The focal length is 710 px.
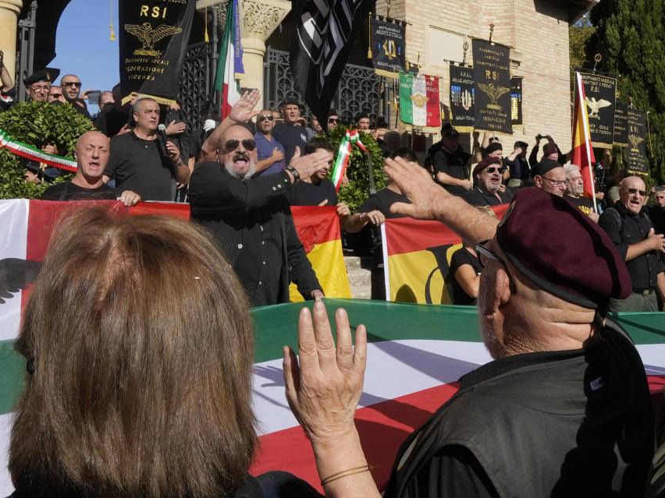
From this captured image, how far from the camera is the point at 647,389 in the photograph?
1848 mm

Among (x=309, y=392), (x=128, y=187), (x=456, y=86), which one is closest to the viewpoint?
(x=309, y=392)

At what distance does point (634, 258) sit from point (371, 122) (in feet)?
25.6

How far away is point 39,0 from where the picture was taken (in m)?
15.0

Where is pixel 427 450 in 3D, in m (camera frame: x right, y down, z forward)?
(0.21, 0.44, 1.54)

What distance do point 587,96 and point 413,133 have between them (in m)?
3.60

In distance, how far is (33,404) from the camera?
1188mm

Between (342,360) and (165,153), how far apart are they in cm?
681

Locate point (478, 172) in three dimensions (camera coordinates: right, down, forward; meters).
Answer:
(1.65, -0.86, 7.93)

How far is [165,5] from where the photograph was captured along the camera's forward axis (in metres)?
9.04

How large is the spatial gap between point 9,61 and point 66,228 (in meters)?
9.88

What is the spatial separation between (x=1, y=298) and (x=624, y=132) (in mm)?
14067

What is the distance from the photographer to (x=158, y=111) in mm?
7817

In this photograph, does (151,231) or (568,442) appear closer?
(151,231)

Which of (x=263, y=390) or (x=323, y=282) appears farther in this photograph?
(x=323, y=282)

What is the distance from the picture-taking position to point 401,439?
2.76 m

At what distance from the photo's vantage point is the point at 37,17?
598 inches

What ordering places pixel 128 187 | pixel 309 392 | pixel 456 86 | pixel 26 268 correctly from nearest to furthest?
pixel 309 392, pixel 26 268, pixel 128 187, pixel 456 86

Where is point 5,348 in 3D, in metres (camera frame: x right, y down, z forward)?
(-1.77, 0.54, 3.85)

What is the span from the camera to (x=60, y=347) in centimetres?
116

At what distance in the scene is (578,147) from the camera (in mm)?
10590

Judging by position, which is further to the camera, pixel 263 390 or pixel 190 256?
pixel 263 390

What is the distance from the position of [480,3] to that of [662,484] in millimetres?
18288
